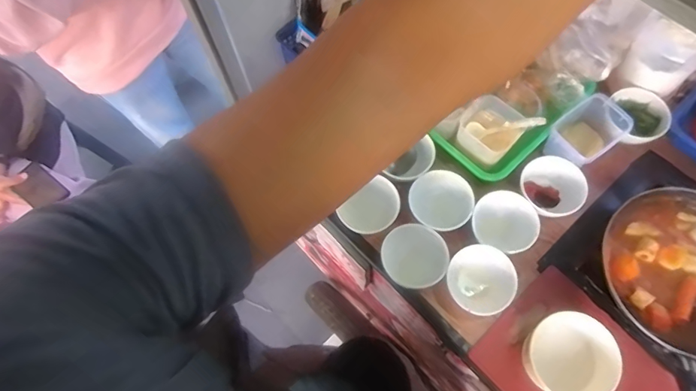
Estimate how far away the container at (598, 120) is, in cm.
72.1
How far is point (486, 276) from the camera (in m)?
0.618
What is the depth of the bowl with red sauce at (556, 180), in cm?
69.9
